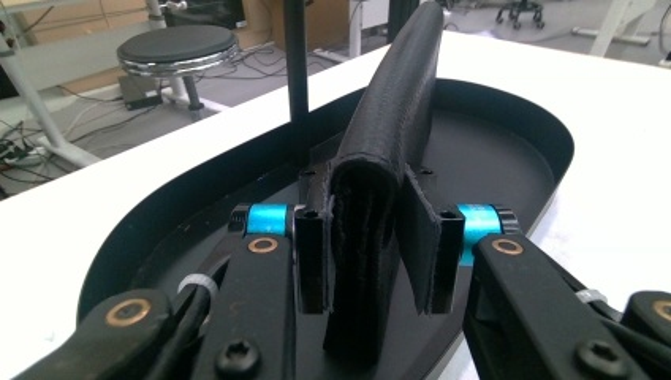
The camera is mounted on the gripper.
Out of the black folded wallet at (380, 182) and the spot at pixel (306, 162), which is closer in?
the black folded wallet at (380, 182)
distance from camera to the spot at pixel (100, 24)? No need to be exact.
1.40 meters
Please compare the spot at pixel (366, 198) and the spot at pixel (535, 170) and say which is nearer to the camera.
the spot at pixel (366, 198)
I'm wondering how far the spot at pixel (535, 170) is from the black folded wallet at (380, 182). No need to be exact.
0.19 meters
The spot at pixel (331, 43) or the spot at pixel (34, 149): which one is farther away from the camera?
the spot at pixel (331, 43)
How far is the spot at pixel (16, 140) from me, looking through this camera? No need to be exact.
1.44 meters
Not the pixel distance, the real one: how far is the spot at pixel (366, 198) from the spot at pixel (34, 149)? No need to be exact.
1.85 meters
